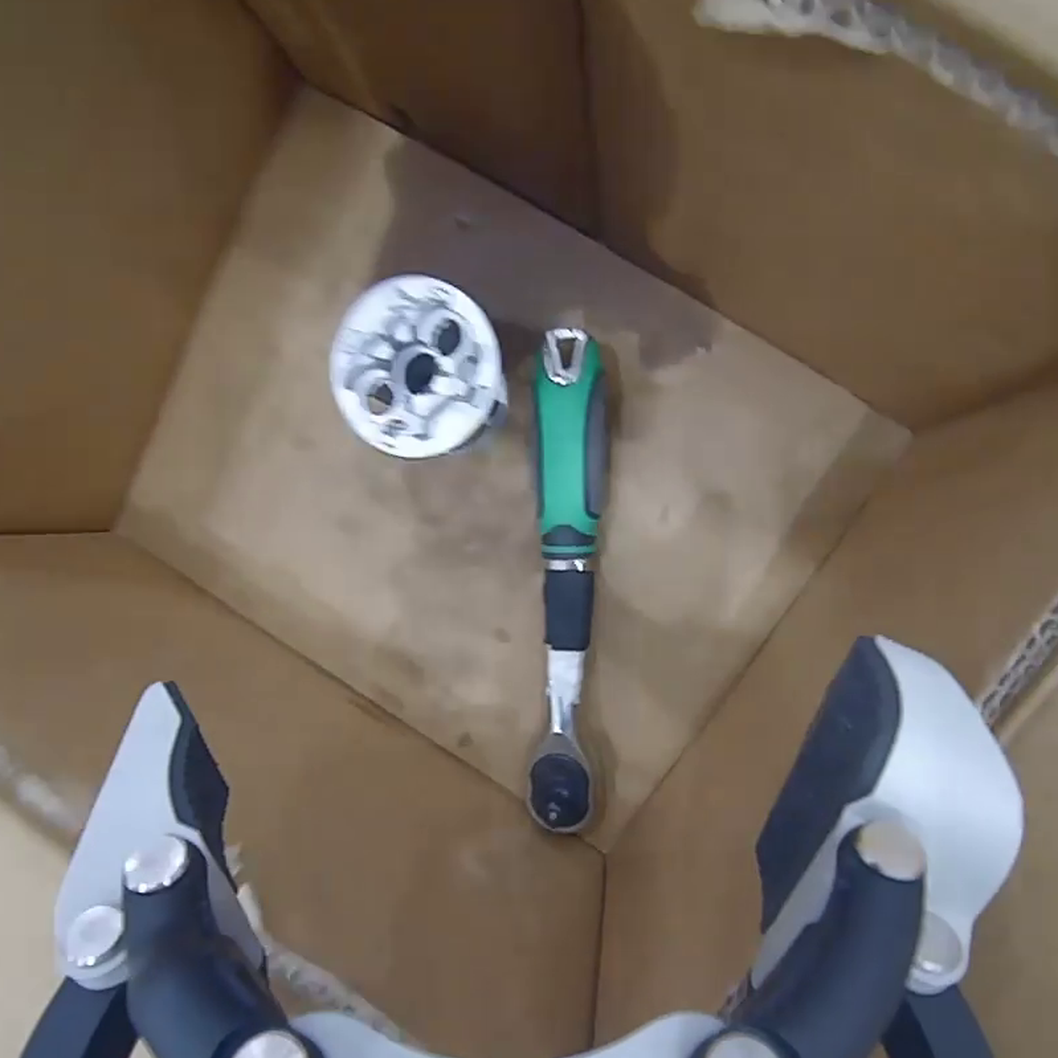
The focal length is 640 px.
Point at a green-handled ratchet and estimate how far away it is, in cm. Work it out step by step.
Pixel: (570, 400)
Edge pixels: (565, 833), (572, 329)
Size in pixels = √((572 - 565)² + (833 - 329)²) = 504 px
True size ≈ 20.6 cm
Depth = focal length × true size / size in pixels = 640 × 20.6 / 504 = 26.2 cm
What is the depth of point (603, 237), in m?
0.237
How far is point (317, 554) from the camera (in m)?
0.292
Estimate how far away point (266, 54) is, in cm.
23.3
